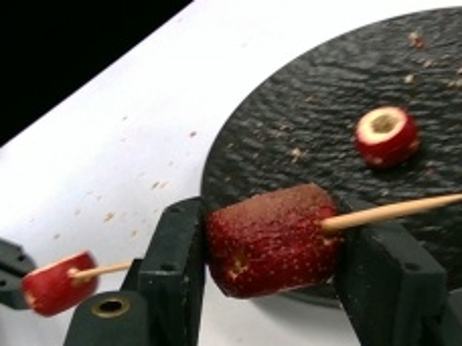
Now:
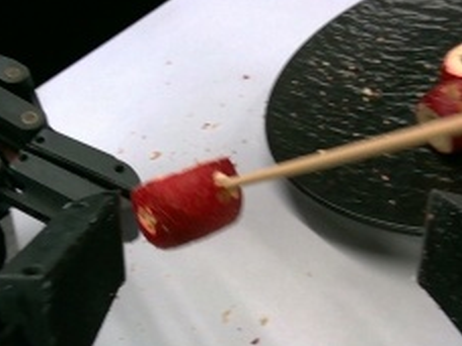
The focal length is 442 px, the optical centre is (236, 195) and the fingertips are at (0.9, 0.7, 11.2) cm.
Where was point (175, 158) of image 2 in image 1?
[126, 219]
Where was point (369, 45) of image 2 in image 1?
[300, 104]
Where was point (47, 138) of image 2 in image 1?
out of view
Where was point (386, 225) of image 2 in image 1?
[303, 298]
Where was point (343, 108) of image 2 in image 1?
[274, 170]
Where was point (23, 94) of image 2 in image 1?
out of view
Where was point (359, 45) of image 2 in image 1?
[291, 104]
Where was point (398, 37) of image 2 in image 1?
[325, 95]
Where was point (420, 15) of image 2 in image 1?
[345, 73]
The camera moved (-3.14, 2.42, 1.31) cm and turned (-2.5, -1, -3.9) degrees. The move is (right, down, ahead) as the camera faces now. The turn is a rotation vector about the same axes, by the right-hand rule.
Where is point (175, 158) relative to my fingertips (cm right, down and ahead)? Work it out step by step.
Match in image 1: (126, 219)
Lens distortion: small
Corrected for the turn = (126, 219) rotated by (2.5, 1, 3.9) degrees = (134, 192)
Shift in x = 134 - 175 = -41 px
Pixels from centre = 134 - 236 = -102 px
Depth = (focal length · move right - pixels from centre · move ahead) / shift = (442 · (-3.14) - (-102) · 1.31) / (-41) = (-1387.88 - (-133.62)) / (-41) = -1254.26 / (-41) = 30.6 cm
Right of the camera = (x - centre x) · depth / focal length = (175 - 236) · 30.6 / 442 = -4.2 cm
Down from the camera = (y - centre y) · depth / focal length = (158 - 195) · 30.6 / 442 = -2.6 cm
From the fingertips = (right, down, depth) - fingertips = (-4.2, -2.6, 30.6) - (0.9, 0.7, 11.2) = (-5.1, -3.3, 19.4) cm
Is that point where the fingertips would close? no
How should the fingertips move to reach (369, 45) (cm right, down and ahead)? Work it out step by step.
Match in image 1: (300, 104)
Lens distortion: small
Corrected for the turn = (300, 104) rotated by (2.5, 1, 3.9) degrees = (315, 88)
Shift in x = 315 - 369 = -54 px
Pixels from centre = 315 - 236 = 79 px
Depth = (focal length · move right - pixels from centre · move ahead) / shift = (442 · (-3.14) - 79 · 1.31) / (-54) = (-1387.88 - 103.49) / (-54) = -1491.37 / (-54) = 27.6 cm
Right of the camera ≈ 8.4 cm
Down from the camera ≈ -9.5 cm
From the fingertips = (right, down, depth) - fingertips = (8.4, -9.5, 27.6) - (0.9, 0.7, 11.2) = (7.5, -10.2, 16.4) cm
Is that point where the fingertips would close? no
